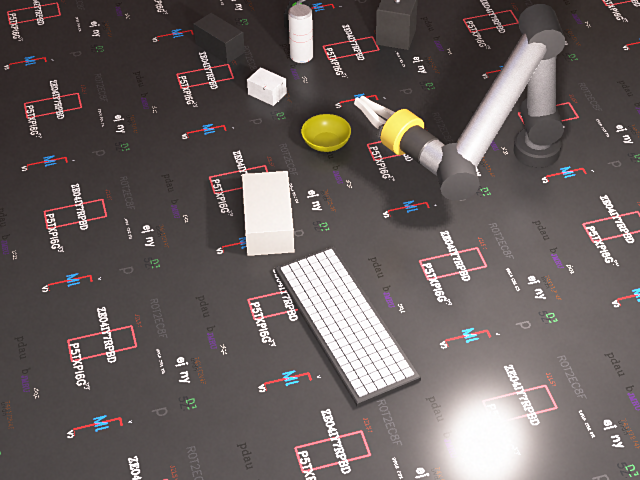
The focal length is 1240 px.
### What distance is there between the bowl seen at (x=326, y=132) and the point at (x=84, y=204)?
0.54 meters

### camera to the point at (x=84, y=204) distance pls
2.56 meters

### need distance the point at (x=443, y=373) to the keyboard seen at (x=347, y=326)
0.20 meters

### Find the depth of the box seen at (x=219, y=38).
2.83 meters

